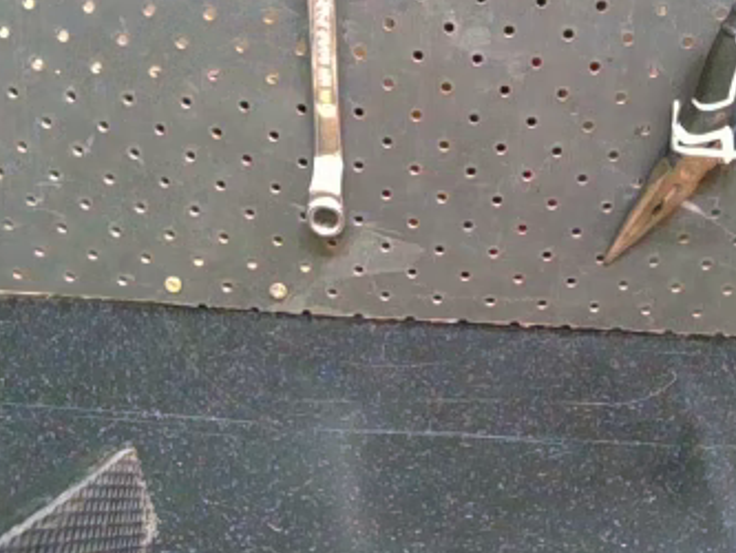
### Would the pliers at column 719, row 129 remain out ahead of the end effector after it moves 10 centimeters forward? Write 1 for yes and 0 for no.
1

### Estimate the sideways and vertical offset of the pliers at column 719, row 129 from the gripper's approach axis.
Move the gripper 88 millimeters right and 26 millimeters down.

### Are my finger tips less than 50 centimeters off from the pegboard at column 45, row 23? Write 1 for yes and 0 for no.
1

